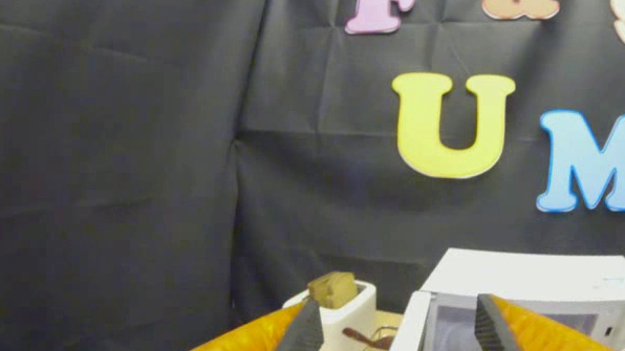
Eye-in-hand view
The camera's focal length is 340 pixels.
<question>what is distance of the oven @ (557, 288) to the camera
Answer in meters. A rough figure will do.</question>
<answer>0.43 m</answer>
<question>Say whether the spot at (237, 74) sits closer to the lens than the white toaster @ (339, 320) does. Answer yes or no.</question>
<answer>No</answer>
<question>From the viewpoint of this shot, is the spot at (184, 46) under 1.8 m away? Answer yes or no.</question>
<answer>Yes</answer>
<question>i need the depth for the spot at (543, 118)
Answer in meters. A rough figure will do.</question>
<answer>0.76 m</answer>
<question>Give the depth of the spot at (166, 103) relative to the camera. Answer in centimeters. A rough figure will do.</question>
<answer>87 cm</answer>
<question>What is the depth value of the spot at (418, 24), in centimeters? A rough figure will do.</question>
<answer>94 cm</answer>
